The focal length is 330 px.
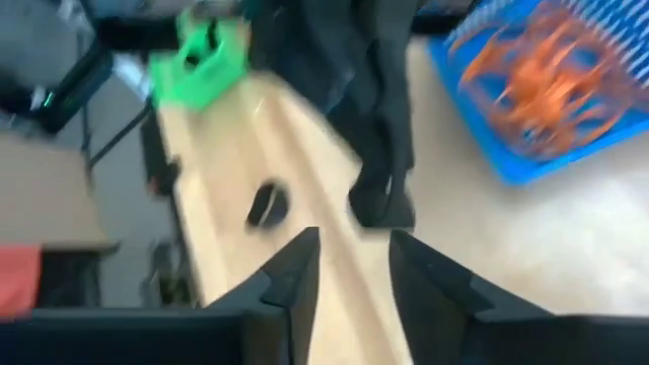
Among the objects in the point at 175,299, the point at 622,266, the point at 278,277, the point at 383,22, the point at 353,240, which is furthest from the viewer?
the point at 175,299

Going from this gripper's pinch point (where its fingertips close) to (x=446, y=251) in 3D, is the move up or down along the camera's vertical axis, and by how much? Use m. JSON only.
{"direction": "down", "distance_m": 0.032}

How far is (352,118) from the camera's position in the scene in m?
0.123

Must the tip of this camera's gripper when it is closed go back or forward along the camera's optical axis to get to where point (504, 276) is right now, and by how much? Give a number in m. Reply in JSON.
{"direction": "forward", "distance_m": 0.120}

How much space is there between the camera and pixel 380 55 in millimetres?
122

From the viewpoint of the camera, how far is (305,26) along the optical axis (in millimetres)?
116

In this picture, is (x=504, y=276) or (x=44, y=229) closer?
(x=504, y=276)

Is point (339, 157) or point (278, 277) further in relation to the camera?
point (339, 157)

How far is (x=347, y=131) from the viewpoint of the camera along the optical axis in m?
0.129

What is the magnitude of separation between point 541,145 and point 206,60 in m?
0.334

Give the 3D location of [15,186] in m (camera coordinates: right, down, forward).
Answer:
(-1.745, 0.001, 1.838)

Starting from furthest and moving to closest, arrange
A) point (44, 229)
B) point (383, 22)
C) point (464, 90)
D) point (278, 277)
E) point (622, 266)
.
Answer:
point (44, 229)
point (464, 90)
point (622, 266)
point (383, 22)
point (278, 277)

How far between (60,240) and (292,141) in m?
2.090

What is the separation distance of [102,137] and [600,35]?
2.720m

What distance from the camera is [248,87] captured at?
0.394 meters

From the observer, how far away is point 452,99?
0.273 m

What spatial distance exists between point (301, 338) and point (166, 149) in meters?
0.440

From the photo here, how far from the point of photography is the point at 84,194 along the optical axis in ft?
7.040

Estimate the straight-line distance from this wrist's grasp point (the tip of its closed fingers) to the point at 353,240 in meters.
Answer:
0.183

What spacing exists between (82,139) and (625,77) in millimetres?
3007

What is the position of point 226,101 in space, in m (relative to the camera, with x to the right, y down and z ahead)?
(-0.122, -0.104, 0.408)

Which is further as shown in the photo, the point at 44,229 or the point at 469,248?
the point at 44,229

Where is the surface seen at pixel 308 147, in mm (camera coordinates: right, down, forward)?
(-16, -39, 333)

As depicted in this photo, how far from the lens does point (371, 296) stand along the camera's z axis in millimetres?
272

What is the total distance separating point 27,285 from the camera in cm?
164.1

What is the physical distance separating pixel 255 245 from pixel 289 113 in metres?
0.145

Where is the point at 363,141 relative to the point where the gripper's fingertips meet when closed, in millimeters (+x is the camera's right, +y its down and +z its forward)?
(4, -35, 16)
